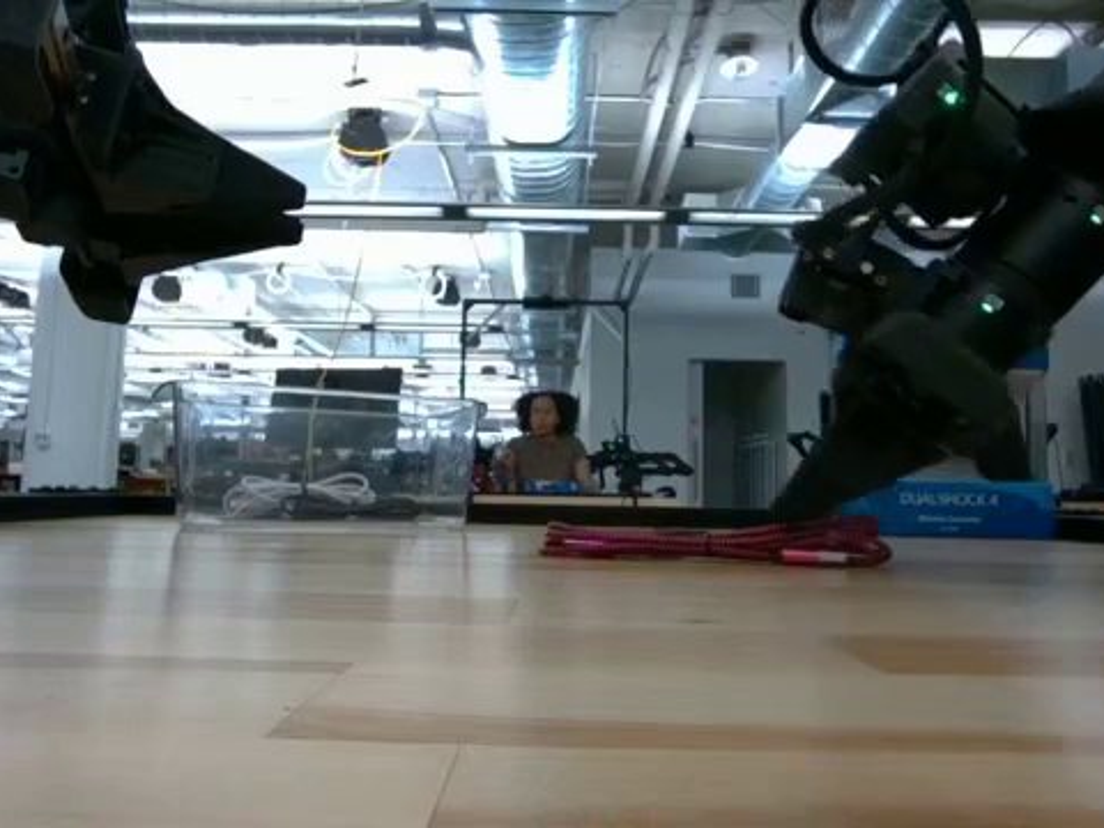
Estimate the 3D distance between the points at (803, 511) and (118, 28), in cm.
37.3
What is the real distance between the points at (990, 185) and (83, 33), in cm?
39.1
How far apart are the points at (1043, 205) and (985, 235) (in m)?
0.03
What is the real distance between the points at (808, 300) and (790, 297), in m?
0.009
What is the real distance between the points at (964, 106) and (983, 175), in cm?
3.1
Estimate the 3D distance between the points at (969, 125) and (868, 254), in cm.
7.0
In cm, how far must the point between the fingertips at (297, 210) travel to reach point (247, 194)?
3.0
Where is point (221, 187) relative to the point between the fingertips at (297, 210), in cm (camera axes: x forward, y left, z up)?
-3.3, 1.9, 0.0
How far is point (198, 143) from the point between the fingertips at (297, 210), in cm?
4.7
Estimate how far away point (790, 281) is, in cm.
36.7
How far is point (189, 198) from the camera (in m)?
0.29
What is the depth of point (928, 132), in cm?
33.5
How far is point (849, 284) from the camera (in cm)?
33.9
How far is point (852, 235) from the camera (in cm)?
34.1
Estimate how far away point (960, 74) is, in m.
0.34
